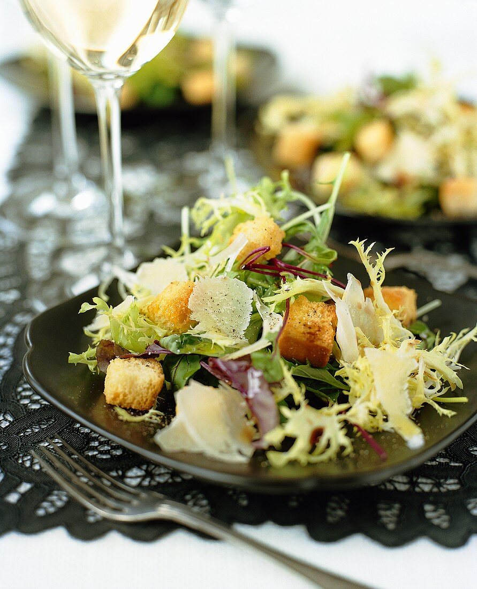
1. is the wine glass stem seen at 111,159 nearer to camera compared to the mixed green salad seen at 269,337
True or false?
False
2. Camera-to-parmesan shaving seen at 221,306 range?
Approx. 43.5 cm
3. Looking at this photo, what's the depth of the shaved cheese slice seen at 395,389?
Approx. 41.4 cm
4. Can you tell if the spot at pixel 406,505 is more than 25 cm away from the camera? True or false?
True
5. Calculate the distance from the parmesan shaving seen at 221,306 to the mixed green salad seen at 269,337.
Approx. 2.5 cm
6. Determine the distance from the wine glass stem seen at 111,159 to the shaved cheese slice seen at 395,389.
Approx. 21.0 cm
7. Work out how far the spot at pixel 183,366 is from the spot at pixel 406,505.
Approx. 10.3 cm
